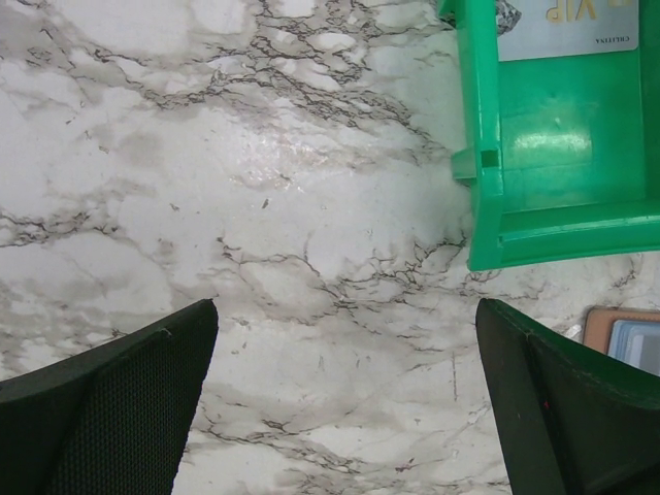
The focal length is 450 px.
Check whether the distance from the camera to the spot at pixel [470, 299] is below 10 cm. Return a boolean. False
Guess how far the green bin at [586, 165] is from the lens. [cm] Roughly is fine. Roughly 24 cm
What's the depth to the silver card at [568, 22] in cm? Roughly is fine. Roughly 23 cm
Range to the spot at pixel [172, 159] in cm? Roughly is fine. Roughly 27 cm
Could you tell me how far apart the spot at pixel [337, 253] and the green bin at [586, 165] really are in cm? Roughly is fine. Roughly 15 cm
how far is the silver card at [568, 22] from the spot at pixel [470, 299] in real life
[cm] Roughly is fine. Roughly 16 cm
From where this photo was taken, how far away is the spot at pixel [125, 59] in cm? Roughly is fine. Roughly 27 cm
